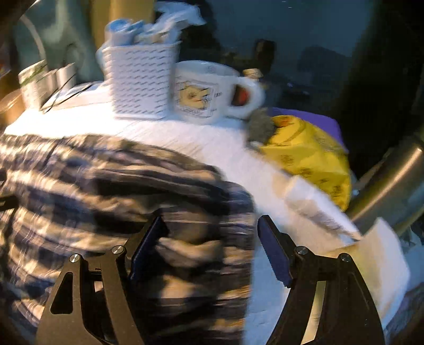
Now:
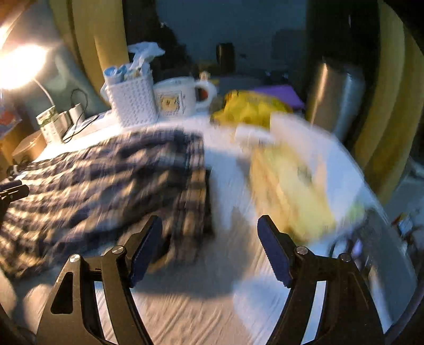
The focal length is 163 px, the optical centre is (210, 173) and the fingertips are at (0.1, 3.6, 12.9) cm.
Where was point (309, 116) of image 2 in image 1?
[375, 192]
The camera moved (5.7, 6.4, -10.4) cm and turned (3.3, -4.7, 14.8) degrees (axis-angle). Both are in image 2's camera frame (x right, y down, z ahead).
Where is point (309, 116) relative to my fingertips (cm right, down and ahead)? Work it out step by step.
Same point in image 1: (375, 192)
Lens distortion: too large to triangulate
Estimated depth ≈ 20.4 cm
Right of the camera ≈ 15.0 cm
Down from the camera ≈ -8.7 cm
Offset = (right, down, depth) − fingertips = (15.0, -8.7, 20.4) − (0.1, 3.6, 12.9) = (14.9, -12.3, 7.5) cm
Between the fingers? no
